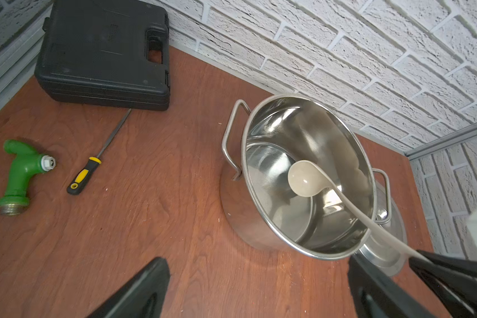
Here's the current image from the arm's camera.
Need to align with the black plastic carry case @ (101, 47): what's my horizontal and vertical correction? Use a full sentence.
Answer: For a straight-on approach to the black plastic carry case, shift the end effector 28.4 cm to the left and 9.5 cm up.
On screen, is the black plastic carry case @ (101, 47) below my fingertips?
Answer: No.
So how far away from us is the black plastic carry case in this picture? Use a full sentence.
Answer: The black plastic carry case sits 34.0 cm from the camera.
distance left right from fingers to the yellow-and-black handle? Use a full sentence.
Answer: Compared with the fingertips, the yellow-and-black handle sits off to the side by 28.3 cm to the left.
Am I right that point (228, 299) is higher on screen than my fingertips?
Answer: No.
